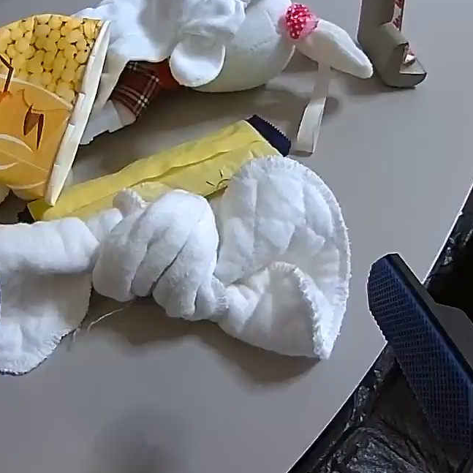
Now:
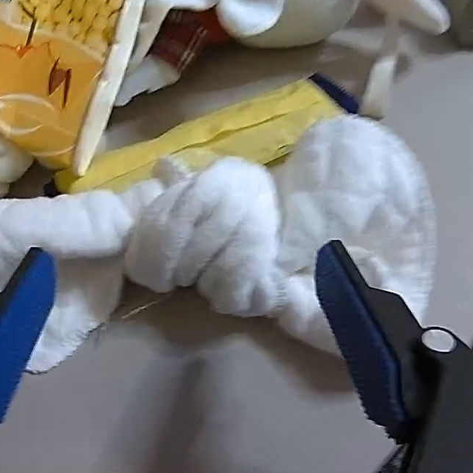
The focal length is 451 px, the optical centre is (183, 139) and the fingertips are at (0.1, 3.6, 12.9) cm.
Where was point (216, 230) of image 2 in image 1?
[165, 249]
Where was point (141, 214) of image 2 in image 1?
[105, 237]
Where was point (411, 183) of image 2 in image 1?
[328, 210]
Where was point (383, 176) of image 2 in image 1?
[303, 204]
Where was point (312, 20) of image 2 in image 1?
[251, 70]
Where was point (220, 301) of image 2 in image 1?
[171, 308]
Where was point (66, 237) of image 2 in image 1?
[43, 257]
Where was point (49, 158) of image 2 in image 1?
[24, 190]
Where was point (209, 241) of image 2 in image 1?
[160, 259]
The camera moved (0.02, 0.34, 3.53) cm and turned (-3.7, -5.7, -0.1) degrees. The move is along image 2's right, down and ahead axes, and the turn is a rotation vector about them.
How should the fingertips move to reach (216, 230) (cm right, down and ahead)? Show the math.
Same point in image 1: (165, 249)
Lens distortion: too large to triangulate
Depth by eye ≈ 13.5 cm
Right of the camera = (x − centre x) × depth ÷ focal length = (216 − 183) × 13.5 ÷ 451 = 1.0 cm
Down from the camera = (y − centre y) × depth ÷ focal length = (230 − 139) × 13.5 ÷ 451 = 2.7 cm
Offset = (right, down, depth) − fingertips = (1.0, 2.7, 13.5) − (0.1, 3.6, 12.9) = (0.9, -0.9, 0.6) cm
If I closed now, would that point be between the fingertips? maybe
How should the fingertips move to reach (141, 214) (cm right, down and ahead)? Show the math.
Same point in image 1: (105, 237)
Lens distortion: too large to triangulate
Depth by eye ≈ 15.3 cm
Right of the camera = (x − centre x) × depth ÷ focal length = (141 − 183) × 15.3 ÷ 451 = -1.4 cm
Down from the camera = (y − centre y) × depth ÷ focal length = (214 − 139) × 15.3 ÷ 451 = 2.5 cm
Offset = (right, down, depth) − fingertips = (-1.4, 2.5, 15.3) − (0.1, 3.6, 12.9) = (-1.5, -1.1, 2.4) cm
If I closed now, would that point be between the fingertips? no
